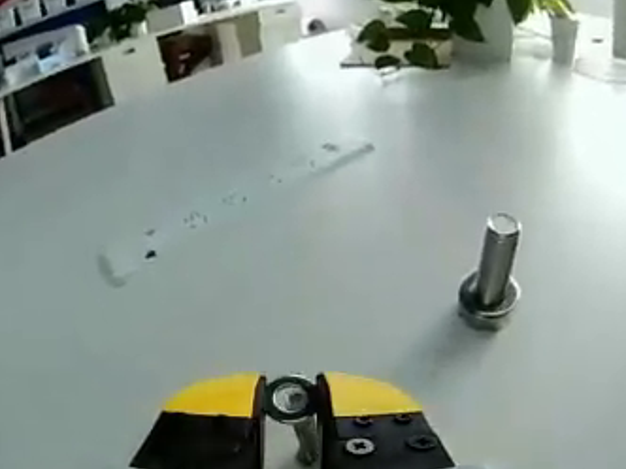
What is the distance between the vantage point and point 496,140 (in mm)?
386

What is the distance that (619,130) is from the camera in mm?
374

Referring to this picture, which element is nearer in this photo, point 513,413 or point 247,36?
point 513,413

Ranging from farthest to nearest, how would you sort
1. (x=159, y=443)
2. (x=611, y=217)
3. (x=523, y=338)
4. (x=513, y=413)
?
(x=611, y=217) → (x=523, y=338) → (x=513, y=413) → (x=159, y=443)

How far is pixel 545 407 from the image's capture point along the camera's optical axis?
6.42 inches

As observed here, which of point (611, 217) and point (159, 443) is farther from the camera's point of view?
point (611, 217)

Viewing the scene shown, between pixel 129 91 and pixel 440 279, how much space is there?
8.653ft

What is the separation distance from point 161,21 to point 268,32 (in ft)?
2.63

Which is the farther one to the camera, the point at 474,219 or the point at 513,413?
the point at 474,219

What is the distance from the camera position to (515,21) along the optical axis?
0.52 m

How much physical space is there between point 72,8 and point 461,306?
4319 millimetres

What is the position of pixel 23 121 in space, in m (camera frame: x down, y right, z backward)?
(-0.975, -2.625, -2.795)

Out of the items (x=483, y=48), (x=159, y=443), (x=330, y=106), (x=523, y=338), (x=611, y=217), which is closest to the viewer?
(x=159, y=443)

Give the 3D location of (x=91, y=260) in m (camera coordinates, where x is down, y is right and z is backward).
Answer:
(0.027, -0.193, -0.309)

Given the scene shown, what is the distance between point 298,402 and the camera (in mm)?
113

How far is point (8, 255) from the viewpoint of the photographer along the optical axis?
33.3 centimetres

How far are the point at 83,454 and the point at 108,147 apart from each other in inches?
18.94

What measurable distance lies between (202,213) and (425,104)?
32.3cm

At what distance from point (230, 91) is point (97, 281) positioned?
474mm

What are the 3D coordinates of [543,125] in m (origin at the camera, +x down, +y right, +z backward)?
(-0.123, 0.280, -0.406)

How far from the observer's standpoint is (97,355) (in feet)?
0.74

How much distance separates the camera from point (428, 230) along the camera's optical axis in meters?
0.29

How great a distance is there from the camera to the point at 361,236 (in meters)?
0.29
